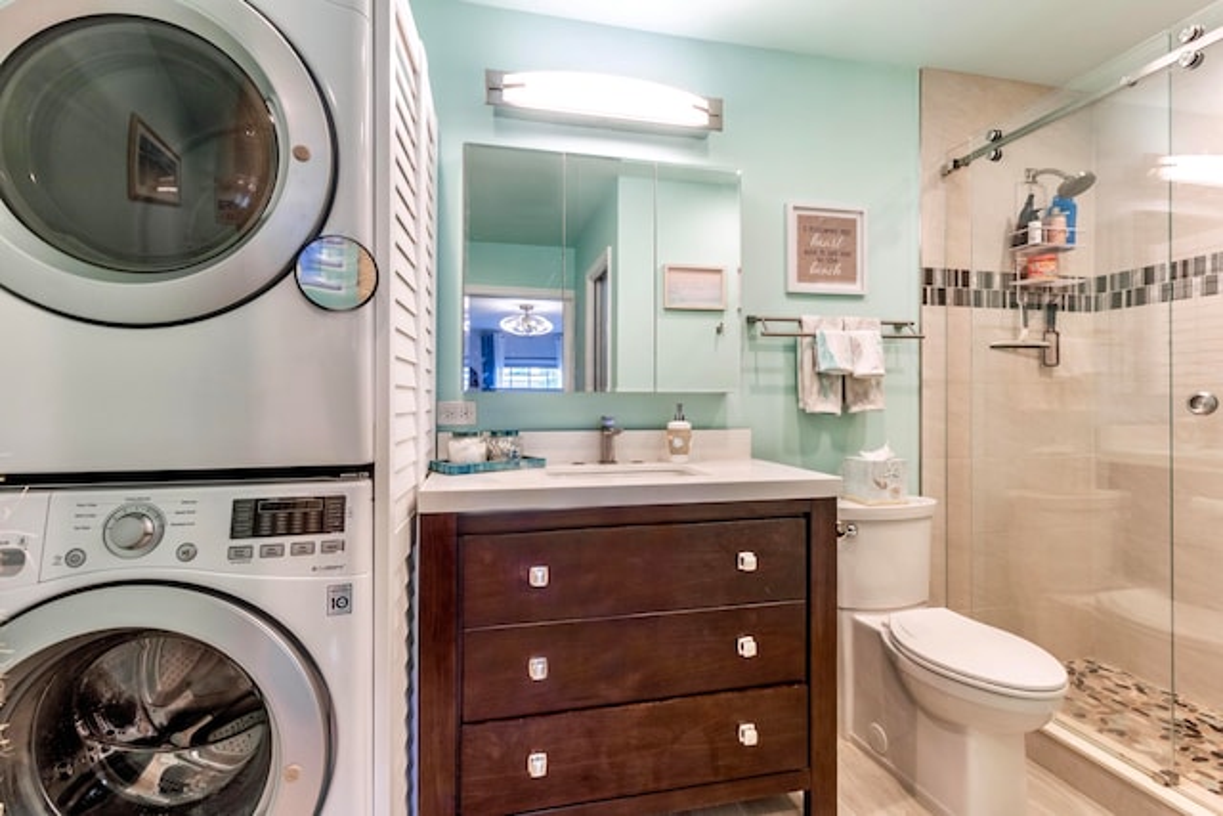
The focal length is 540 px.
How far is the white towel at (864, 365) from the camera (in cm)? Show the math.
Edge pixels: (863, 317), (865, 412)
Physical span ≈ 35.5 cm
Span in pixels = √((865 - 863)² + (412 - 317)²) = 95 px
Depth = focal length · physical span / span in pixels = 540 · 35.5 / 95 = 201.8 cm
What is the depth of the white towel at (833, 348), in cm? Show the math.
Edge pixels: (833, 328), (833, 374)
Physical span ≈ 16.9 cm
Span in pixels = 374 - 328 = 46 px
Depth = focal length · physical span / span in pixels = 540 · 16.9 / 46 = 198.4 cm
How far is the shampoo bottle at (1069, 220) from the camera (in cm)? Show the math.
Edge pixels: (1067, 197), (1065, 244)
Physical span ≈ 18.1 cm
Span in pixels = √((1067 - 1065)² + (244 - 197)²) = 47 px
Depth = focal length · physical span / span in pixels = 540 · 18.1 / 47 = 208.0 cm
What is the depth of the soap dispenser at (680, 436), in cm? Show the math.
Edge pixels: (678, 403), (678, 462)
Physical span ≈ 20.3 cm
Span in pixels = 462 - 403 = 59 px
Depth = focal length · physical span / span in pixels = 540 · 20.3 / 59 = 185.8 cm
